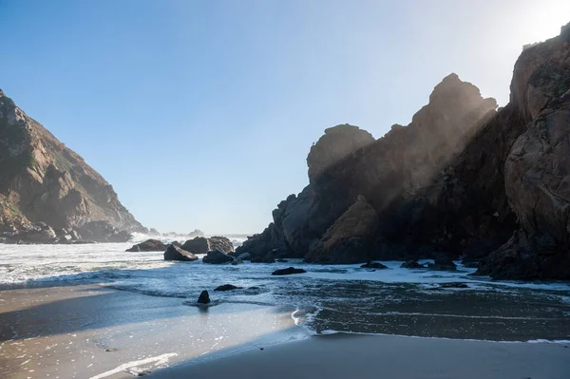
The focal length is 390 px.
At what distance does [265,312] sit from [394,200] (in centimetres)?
3682

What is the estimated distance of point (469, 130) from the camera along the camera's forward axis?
39875 millimetres

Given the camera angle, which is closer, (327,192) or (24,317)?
(24,317)

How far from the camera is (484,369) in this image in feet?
21.0

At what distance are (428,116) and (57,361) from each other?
43.6m

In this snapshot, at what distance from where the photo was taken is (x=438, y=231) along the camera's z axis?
137ft

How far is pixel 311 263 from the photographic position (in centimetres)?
3997

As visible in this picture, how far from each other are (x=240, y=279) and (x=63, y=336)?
15.9 m

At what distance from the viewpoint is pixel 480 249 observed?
3519cm

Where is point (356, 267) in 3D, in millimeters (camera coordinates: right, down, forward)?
(6099, 6624, 33000)

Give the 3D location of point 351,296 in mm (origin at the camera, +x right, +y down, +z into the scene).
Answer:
(2810, 4504, 16281)

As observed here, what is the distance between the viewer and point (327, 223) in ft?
159

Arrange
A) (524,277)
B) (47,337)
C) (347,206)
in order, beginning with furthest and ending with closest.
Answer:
1. (347,206)
2. (524,277)
3. (47,337)

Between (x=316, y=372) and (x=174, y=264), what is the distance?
35.1 meters

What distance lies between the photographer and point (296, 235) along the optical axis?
49594mm

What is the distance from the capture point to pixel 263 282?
23.0 m

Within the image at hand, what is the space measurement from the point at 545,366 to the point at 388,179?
42806 mm

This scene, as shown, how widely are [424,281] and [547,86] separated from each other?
14303 mm

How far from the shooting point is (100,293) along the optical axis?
57.9ft

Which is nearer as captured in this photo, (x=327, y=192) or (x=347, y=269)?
(x=347, y=269)

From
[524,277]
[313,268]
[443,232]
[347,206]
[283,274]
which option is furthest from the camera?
[347,206]

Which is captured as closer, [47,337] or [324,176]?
[47,337]

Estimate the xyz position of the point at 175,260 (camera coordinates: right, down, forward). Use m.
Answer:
(-12.88, 8.36, 45.56)
